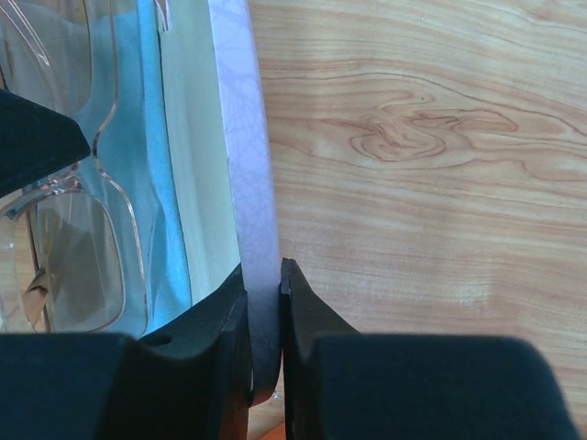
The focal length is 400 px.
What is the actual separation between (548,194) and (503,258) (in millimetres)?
39

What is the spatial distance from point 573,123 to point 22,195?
26.3 cm

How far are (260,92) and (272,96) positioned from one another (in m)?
0.075

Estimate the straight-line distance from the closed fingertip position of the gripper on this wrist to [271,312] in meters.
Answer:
0.039

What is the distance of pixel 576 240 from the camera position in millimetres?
200

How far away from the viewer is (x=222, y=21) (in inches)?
4.05

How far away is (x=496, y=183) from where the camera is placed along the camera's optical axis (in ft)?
0.634

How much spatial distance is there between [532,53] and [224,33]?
0.532 feet

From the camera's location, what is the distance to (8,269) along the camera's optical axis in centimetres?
17.4

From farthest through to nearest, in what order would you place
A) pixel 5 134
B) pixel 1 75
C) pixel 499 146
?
1. pixel 499 146
2. pixel 1 75
3. pixel 5 134

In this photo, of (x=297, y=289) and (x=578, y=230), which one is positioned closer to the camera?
(x=297, y=289)

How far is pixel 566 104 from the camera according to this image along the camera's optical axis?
0.636 feet

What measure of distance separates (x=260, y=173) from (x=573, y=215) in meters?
0.175

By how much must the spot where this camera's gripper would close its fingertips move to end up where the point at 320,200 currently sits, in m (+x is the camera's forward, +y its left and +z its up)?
(0.036, -0.022, 0.028)

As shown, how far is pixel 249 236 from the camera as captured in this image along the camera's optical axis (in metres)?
0.109

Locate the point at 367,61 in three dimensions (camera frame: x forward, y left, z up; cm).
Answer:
(18.3, -3.4, 7.3)

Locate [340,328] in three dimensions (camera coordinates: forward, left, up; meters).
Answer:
(0.083, -0.010, -0.023)

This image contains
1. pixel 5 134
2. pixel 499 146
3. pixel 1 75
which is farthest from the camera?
pixel 499 146

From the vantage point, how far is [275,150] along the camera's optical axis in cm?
18.1

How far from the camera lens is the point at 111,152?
0.574 feet

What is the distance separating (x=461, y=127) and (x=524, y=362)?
6.99 inches

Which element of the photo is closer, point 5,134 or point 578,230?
point 5,134

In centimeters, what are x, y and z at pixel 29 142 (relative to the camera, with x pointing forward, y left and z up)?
(11.0, 7.6, 2.2)

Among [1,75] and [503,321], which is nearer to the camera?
[1,75]

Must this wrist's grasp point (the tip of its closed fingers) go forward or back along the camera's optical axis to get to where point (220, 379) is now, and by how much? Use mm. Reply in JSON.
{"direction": "back", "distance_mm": 82}

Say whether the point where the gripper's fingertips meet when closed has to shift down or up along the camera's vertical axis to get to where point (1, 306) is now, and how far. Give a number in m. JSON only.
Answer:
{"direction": "down", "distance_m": 0.021}

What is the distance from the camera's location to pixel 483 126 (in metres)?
0.190
